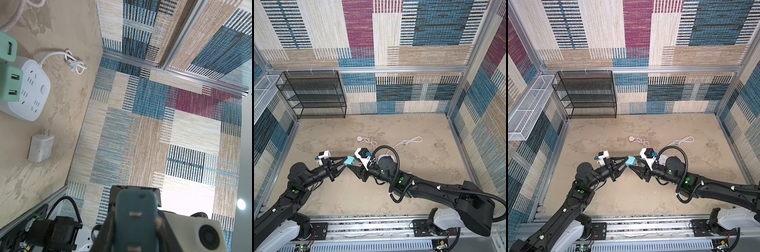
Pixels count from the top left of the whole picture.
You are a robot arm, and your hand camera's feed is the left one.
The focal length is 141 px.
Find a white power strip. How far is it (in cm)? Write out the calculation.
Pixel: (30, 91)
Edge pixels: (11, 115), (38, 64)
Span in pixels = sqrt((38 - 11)**2 + (115 - 64)**2) = 58 px
True span ~ 10.1 cm
Distance from the camera = focal length * true span / span in pixels = 141 * 10.1 / 58 = 24.6 cm
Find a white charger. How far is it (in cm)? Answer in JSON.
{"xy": [40, 148], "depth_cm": 35.0}
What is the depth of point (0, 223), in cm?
31.1
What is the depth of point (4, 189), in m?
0.299
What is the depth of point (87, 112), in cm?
80.1
